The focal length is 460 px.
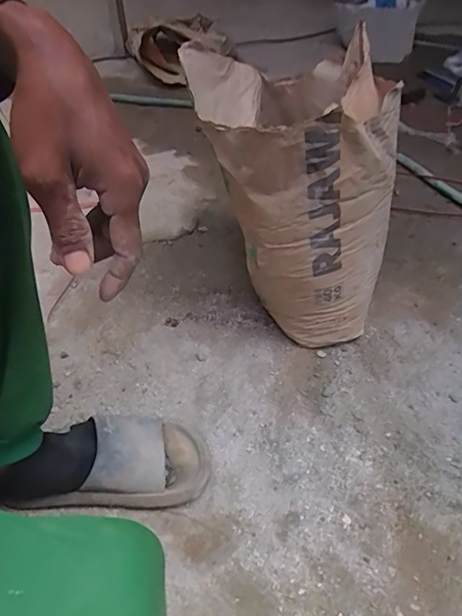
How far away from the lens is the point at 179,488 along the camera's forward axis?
579 millimetres

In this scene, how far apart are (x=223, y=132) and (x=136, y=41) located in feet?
4.14

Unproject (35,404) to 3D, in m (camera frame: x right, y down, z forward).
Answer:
(-0.217, 0.107, 0.512)

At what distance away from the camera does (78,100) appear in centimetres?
28.9

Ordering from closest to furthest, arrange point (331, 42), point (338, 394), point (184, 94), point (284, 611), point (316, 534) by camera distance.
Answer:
point (284, 611), point (316, 534), point (338, 394), point (184, 94), point (331, 42)

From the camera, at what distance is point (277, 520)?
1.927 ft

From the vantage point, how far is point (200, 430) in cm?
66.5

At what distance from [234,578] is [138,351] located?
0.36m

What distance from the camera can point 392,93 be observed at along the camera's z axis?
0.62 metres

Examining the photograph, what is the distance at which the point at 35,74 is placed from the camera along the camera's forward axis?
0.28 meters

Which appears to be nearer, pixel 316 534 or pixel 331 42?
pixel 316 534

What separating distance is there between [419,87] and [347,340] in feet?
3.83

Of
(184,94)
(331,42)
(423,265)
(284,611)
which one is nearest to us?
(284,611)

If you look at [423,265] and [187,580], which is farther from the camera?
[423,265]

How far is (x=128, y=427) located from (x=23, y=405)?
152mm

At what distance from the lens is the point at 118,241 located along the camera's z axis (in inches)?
12.79

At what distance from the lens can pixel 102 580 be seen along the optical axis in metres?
0.33

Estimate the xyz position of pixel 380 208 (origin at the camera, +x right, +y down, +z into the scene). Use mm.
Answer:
(216, -143, 666)

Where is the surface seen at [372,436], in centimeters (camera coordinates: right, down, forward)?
(20.5, 18.5, 66.9)

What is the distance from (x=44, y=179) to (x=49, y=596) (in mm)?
276

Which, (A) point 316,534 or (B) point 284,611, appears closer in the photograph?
(B) point 284,611

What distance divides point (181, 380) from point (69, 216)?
17.86 inches

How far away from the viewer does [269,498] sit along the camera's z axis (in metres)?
0.60
